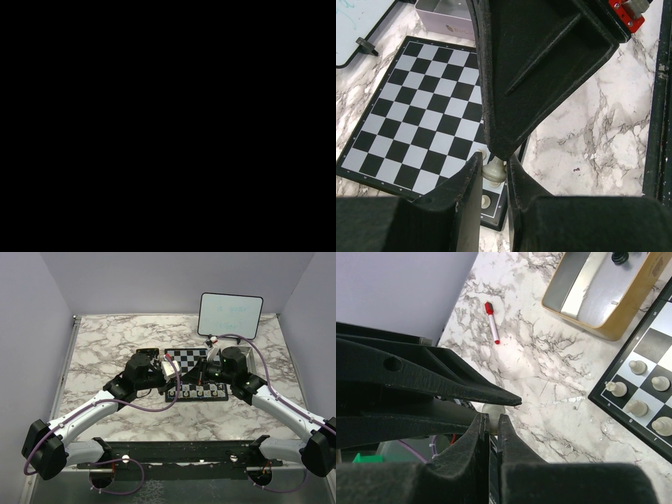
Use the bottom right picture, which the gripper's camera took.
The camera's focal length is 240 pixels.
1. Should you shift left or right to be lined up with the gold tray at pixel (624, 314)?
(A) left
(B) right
(B) right
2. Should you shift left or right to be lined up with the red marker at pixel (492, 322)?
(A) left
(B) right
(A) left
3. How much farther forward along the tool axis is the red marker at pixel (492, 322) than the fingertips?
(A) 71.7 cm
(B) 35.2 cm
(B) 35.2 cm
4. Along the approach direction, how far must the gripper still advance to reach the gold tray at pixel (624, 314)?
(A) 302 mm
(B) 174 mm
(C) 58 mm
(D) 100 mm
(B) 174 mm
